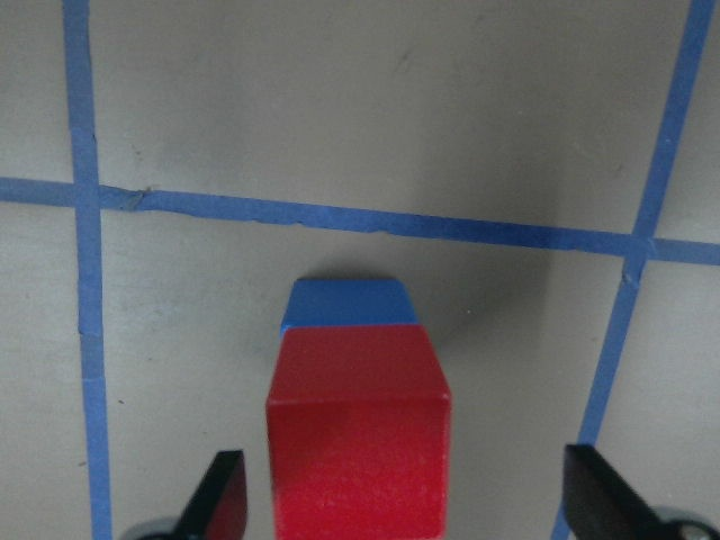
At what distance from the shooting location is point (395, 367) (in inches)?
6.14

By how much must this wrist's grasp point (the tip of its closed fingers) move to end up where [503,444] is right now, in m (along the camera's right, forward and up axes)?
(0.058, 0.099, -0.029)

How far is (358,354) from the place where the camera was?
6.46 inches

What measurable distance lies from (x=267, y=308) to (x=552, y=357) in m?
0.135

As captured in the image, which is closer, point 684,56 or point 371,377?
point 371,377

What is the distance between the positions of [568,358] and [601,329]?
0.066ft

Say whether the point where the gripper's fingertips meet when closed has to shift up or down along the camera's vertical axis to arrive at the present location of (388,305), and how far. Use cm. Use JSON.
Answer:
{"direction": "up", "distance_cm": 4.4}

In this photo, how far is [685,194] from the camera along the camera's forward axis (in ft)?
0.741

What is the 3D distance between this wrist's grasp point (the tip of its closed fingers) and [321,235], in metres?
0.101

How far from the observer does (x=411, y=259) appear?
0.229 metres

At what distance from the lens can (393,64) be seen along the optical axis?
0.205 meters

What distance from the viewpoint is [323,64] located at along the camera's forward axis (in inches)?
8.04

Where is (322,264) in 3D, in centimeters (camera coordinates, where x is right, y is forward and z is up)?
(-1.7, 22.8, 0.2)

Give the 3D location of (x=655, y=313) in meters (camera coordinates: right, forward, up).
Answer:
(0.136, 0.242, -0.020)

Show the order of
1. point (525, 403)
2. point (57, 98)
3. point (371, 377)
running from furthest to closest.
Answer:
point (525, 403) → point (57, 98) → point (371, 377)

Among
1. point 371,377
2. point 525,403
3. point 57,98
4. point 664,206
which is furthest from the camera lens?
point 525,403

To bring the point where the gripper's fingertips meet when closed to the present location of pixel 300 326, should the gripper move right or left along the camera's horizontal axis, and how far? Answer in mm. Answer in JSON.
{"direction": "left", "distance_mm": 33}

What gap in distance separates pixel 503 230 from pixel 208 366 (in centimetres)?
14.6

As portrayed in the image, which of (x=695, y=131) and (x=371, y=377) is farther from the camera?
(x=695, y=131)

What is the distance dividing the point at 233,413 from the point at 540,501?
16.4 centimetres

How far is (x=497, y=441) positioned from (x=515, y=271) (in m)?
0.088

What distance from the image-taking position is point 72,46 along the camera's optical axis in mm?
198

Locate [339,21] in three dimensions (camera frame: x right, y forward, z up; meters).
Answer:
(-0.009, 0.200, 0.095)

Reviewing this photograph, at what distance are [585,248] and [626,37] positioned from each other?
86mm

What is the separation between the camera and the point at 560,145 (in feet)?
0.713

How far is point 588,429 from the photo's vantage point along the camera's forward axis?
259 millimetres
